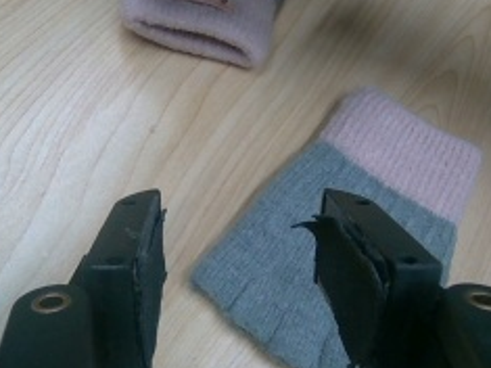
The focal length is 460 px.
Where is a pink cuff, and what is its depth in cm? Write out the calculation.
Position in the image: (209, 21)
Opposite edges: (128, 27), (272, 27)
Size in the image = 272 − 128 = 144 px
Actual size ≈ 7.8 cm
Depth = focal length × actual size / size in the image = 460 × 7.8 / 144 = 24.9 cm
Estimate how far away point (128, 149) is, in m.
0.22
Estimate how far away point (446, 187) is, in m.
0.23
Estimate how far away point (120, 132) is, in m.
0.22
